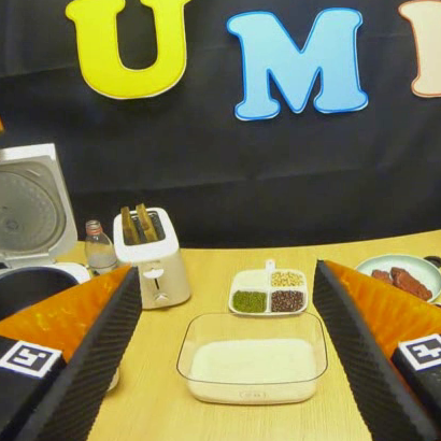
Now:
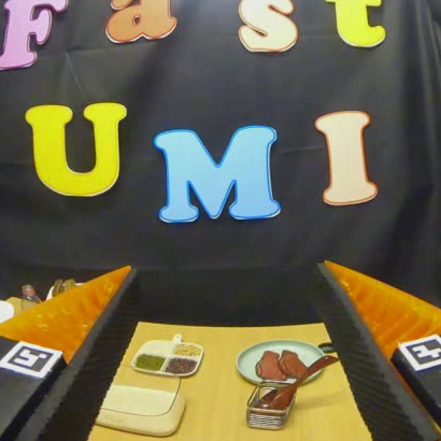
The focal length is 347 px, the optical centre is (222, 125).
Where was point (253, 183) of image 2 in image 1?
[339, 71]
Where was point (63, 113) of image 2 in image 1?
[114, 2]
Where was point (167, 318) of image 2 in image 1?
[249, 241]
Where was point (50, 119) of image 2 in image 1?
[97, 11]
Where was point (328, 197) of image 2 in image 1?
[417, 88]
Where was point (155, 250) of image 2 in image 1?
[230, 156]
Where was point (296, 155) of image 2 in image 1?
[382, 41]
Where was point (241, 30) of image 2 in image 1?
out of view
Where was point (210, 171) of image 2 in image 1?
[292, 58]
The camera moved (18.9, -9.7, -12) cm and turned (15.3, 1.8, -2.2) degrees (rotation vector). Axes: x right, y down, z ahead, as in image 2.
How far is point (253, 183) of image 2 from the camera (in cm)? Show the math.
In image 1: (339, 71)
Lens distortion: too large to triangulate
Estimated depth: about 98.4 cm
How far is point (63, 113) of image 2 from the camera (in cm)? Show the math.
In image 1: (114, 2)
Lens distortion: too large to triangulate
Estimated depth: about 97.3 cm
